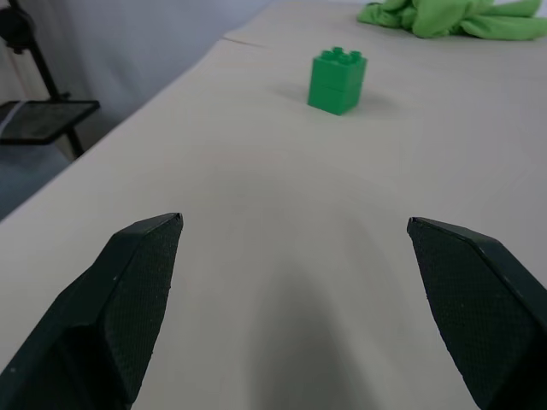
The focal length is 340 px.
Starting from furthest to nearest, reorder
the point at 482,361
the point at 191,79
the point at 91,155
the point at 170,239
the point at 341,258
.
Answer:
the point at 191,79
the point at 91,155
the point at 341,258
the point at 170,239
the point at 482,361

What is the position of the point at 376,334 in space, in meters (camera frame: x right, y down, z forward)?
(0.036, 0.045, 0.118)

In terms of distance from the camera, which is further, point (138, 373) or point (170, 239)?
point (170, 239)

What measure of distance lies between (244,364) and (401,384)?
0.050 meters

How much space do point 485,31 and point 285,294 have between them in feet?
1.746

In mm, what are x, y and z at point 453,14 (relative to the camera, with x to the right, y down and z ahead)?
(245, -262, 454)

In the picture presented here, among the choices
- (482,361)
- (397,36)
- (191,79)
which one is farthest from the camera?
(397,36)

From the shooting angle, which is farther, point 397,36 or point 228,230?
point 397,36

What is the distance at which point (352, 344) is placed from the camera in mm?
116

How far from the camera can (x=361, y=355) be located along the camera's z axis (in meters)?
0.113

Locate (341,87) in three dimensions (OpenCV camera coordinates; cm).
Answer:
(5.2, -9.1, 25.7)

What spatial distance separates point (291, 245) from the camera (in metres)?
0.151

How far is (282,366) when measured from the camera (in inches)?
4.33

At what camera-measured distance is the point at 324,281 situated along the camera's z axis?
13.6 centimetres

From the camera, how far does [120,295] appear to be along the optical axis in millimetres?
63

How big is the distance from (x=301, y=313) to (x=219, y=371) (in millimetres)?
36

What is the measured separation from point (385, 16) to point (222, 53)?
0.975 feet

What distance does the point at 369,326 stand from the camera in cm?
12.1

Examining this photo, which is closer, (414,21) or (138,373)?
(138,373)

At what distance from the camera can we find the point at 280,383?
10.6 centimetres

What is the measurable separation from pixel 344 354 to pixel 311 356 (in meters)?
0.011

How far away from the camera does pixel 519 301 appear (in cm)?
6.0

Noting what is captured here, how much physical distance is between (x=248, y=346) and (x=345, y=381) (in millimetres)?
33
